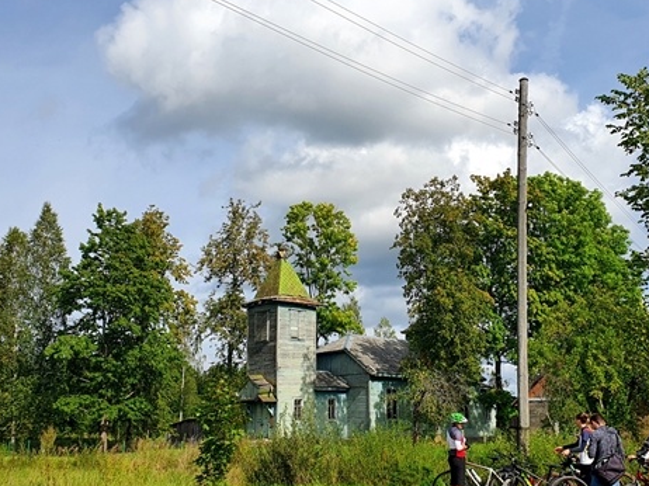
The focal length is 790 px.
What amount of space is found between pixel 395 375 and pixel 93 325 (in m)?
18.0

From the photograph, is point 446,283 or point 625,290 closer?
point 625,290

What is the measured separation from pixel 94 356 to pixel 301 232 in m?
17.2

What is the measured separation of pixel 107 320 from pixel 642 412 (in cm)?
2611

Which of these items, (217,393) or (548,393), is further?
(548,393)

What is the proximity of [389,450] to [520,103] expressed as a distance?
9.59 meters

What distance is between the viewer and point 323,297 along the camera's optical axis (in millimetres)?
51604

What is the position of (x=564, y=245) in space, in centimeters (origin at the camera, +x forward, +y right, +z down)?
(4341, 1320, 12)

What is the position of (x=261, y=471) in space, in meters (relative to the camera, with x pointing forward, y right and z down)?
(19.55, -1.51, 5.54)

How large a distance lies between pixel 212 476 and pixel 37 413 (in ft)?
79.8

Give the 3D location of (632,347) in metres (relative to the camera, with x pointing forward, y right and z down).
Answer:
(20.29, 7.92, 2.69)

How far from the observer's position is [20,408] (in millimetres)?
44678

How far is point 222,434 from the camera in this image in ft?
61.7

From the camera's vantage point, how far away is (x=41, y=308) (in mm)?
49622

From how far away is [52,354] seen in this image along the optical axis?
37.2m

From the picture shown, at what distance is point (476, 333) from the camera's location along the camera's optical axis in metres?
39.5

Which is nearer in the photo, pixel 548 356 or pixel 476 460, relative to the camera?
pixel 476 460

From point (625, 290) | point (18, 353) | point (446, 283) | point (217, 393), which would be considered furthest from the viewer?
point (18, 353)

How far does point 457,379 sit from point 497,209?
35.2 feet

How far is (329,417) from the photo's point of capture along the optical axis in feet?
151

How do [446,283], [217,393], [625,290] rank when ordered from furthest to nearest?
1. [446,283]
2. [625,290]
3. [217,393]

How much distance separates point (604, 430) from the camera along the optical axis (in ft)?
39.7

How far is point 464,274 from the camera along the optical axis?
1575 inches
